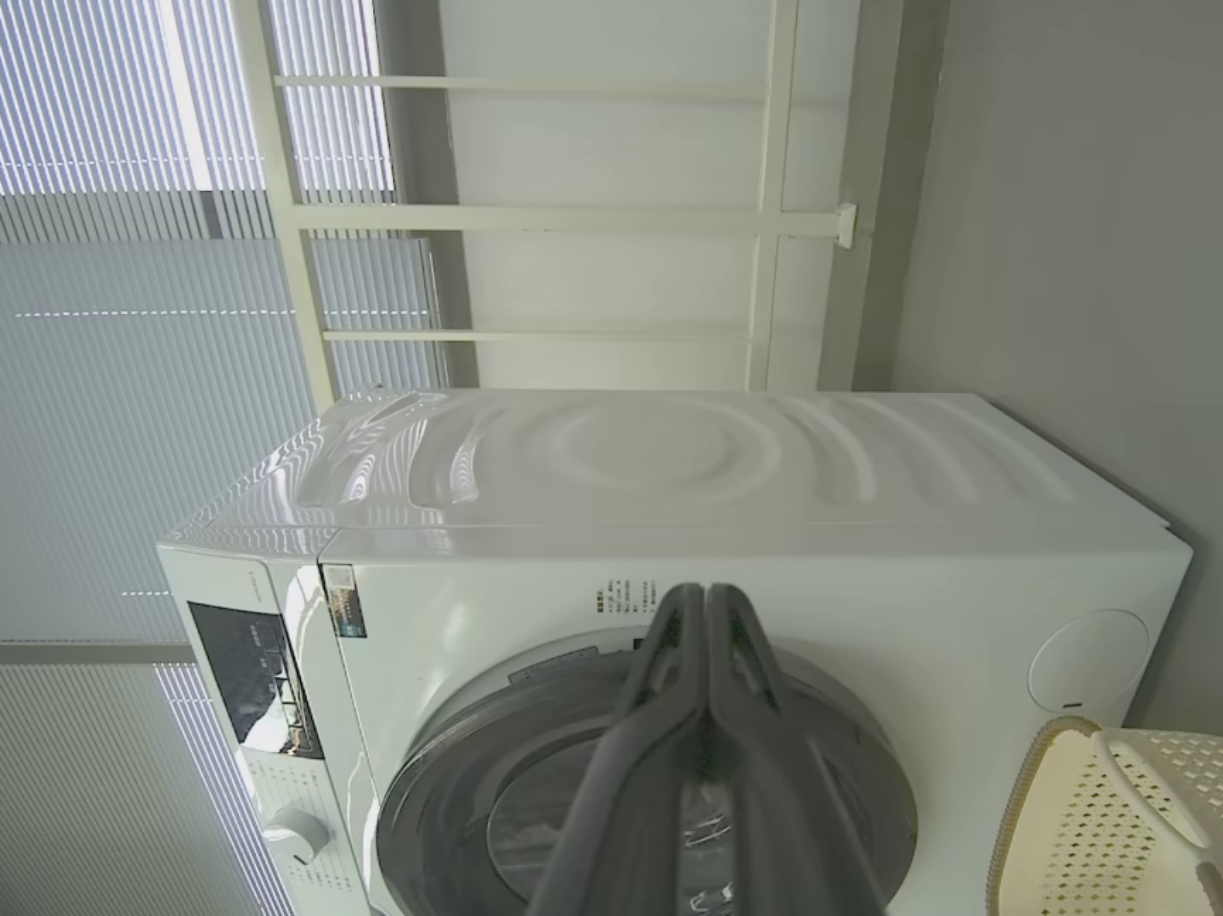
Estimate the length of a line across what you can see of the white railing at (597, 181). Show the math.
Physical size: about 81.0 cm
Edges: (268, 197), (783, 173)
Size in pixels = sqrt((783 - 268)^2 + (197 - 173)^2) = 516 px
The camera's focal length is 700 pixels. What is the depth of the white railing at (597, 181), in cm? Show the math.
Depth = focal length * physical size / size in pixels = 700 * 81.0 / 516 = 109.9 cm
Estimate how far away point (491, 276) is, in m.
1.20
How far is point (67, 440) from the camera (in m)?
1.34
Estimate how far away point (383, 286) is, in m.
1.21
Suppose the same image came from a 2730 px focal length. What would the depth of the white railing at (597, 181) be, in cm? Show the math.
Depth = focal length * physical size / size in pixels = 2730 * 81.0 / 516 = 428.5 cm
